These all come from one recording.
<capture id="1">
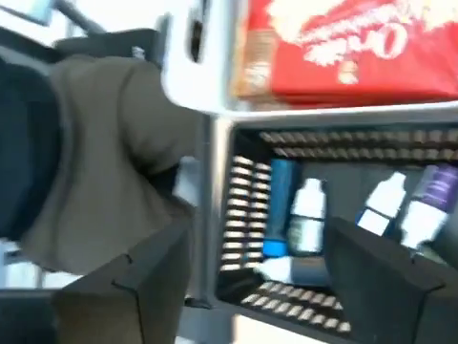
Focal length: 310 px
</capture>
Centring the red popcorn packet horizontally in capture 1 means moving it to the left.
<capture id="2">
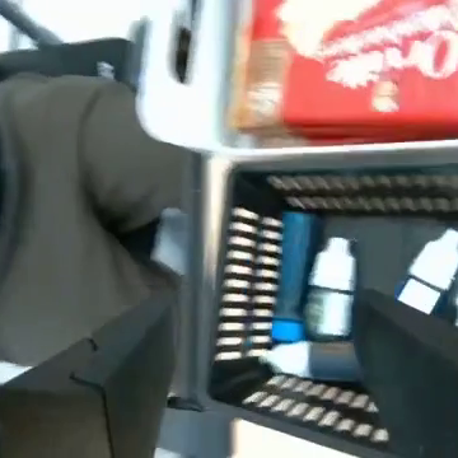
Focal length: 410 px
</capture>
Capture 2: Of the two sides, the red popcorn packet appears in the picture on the right.
